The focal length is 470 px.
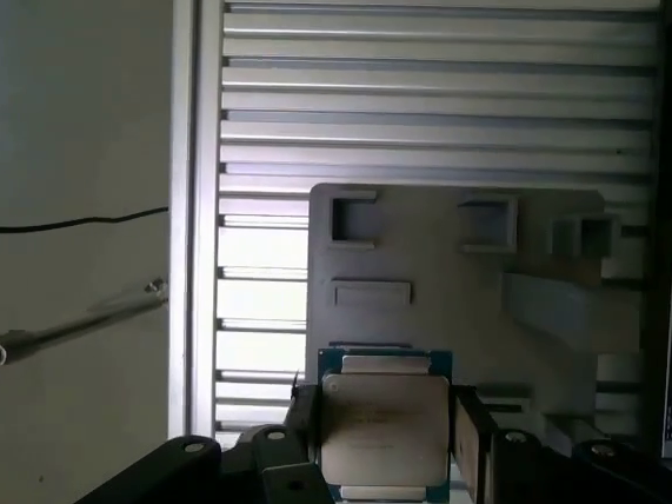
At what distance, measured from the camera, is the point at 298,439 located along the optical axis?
0.116 metres

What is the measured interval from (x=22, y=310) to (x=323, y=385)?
135.4 cm

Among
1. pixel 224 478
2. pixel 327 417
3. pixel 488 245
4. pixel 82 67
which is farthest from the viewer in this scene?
pixel 82 67

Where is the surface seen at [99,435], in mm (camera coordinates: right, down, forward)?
(-627, 485, 1231)

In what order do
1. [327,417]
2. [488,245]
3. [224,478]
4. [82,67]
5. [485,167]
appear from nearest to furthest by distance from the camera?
[224,478] < [327,417] < [488,245] < [485,167] < [82,67]

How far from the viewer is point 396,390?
154mm

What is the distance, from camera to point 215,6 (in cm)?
35.2

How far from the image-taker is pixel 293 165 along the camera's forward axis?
353 millimetres

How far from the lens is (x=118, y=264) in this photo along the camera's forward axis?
1.218 metres

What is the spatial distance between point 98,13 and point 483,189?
126.7 cm

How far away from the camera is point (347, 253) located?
34.4cm

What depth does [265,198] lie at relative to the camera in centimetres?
35.3

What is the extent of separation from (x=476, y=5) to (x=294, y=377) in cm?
30.9

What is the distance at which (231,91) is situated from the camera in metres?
0.353

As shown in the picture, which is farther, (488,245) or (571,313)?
(488,245)

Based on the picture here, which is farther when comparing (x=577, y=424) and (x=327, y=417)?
(x=577, y=424)

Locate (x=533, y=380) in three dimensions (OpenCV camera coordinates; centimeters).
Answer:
(14.8, 9.7, 34.1)

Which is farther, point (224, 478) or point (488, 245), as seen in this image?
point (488, 245)

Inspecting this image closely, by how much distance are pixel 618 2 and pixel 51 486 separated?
1564 millimetres

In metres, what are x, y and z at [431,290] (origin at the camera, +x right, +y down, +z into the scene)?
(0.071, 0.028, 0.343)

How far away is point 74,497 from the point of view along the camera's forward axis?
1.248m

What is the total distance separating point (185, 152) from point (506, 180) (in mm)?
242

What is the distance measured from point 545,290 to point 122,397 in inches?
48.63
